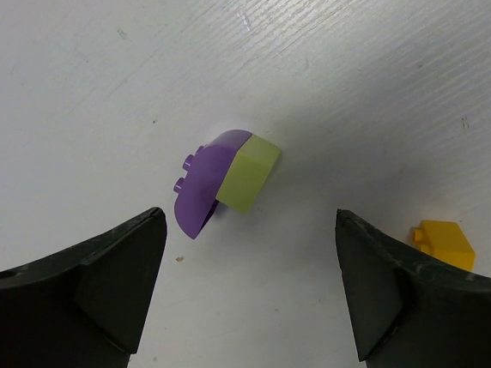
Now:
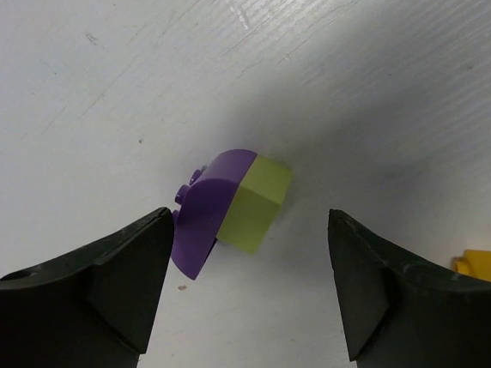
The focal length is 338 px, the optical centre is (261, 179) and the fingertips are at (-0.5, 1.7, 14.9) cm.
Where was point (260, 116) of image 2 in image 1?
[256, 102]
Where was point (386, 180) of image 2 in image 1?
[357, 157]
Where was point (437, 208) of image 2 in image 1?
[397, 182]
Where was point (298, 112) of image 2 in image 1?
[286, 99]
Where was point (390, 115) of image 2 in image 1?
[359, 103]
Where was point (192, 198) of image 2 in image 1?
[196, 167]
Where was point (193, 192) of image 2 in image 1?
[197, 162]
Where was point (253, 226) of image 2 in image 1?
[246, 189]
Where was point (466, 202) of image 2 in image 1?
[420, 178]
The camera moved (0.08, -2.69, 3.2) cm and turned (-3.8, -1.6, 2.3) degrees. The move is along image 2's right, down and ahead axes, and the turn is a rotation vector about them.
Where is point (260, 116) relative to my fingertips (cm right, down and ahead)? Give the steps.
In image 1: (256, 102)
Lens distortion: small
With the camera's turn undone = (256, 102) rotated by (3.8, 1.6, -2.3) degrees = (262, 78)
Shift in y = 78 - 116 = -38 px
Pixels from centre = 78 - 179 = -101 px
Depth = (focal length * move down - pixels from centre * move ahead) / shift = (338 * (-2.69) - (-101) * 3.2) / (-38) = (-909.22 - (-323.2)) / (-38) = -586.02 / (-38) = 15.4 cm
Right of the camera = (x - centre x) * depth / focal length = (260 - 261) * 15.4 / 338 = 0.0 cm
Down from the camera = (y - centre y) * depth / focal length = (116 - 179) * 15.4 / 338 = -2.9 cm
Offset = (right, down, depth) - fingertips = (0.0, -2.9, 15.4) - (-0.5, 1.7, 14.9) = (0.5, -4.6, 0.5) cm
Would closing now pinch that exact spot? no
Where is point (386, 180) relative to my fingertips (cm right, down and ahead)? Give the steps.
In image 1: (357, 157)
Lens distortion: small
With the camera's turn undone = (357, 157) rotated by (3.8, 1.6, -2.3) degrees = (367, 130)
Shift in y = 130 - 180 = -50 px
Pixels from centre = 130 - 179 = -49 px
Depth = (focal length * move down - pixels from centre * move ahead) / shift = (338 * (-2.69) - (-49) * 3.2) / (-50) = (-909.22 - (-156.8)) / (-50) = -752.42 / (-50) = 15.0 cm
Right of the camera = (x - centre x) * depth / focal length = (386 - 261) * 15.0 / 338 = 5.5 cm
Down from the camera = (y - centre y) * depth / focal length = (180 - 179) * 15.0 / 338 = 0.0 cm
Offset = (right, down, depth) - fingertips = (5.5, 0.0, 15.0) - (-0.5, 1.7, 14.9) = (6.0, -1.7, 0.1) cm
Would closing now pinch that exact spot? no
